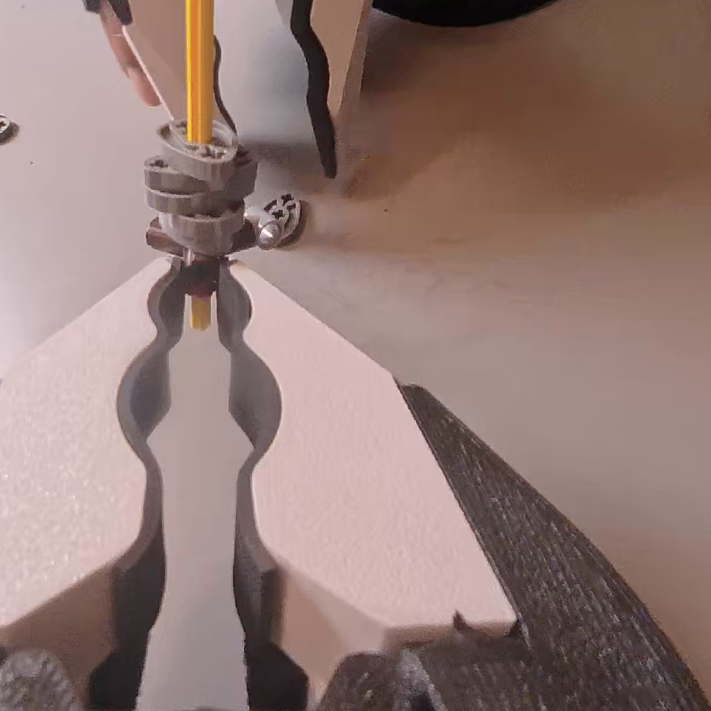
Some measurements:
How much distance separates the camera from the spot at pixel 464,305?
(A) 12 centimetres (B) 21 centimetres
(B)
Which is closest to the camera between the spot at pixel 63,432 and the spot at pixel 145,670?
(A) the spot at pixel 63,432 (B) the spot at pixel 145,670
(A)
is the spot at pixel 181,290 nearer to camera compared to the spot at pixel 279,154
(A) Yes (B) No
(A)
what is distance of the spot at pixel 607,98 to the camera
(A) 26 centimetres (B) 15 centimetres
(A)
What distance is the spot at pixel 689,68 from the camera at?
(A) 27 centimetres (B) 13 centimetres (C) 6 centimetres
(A)
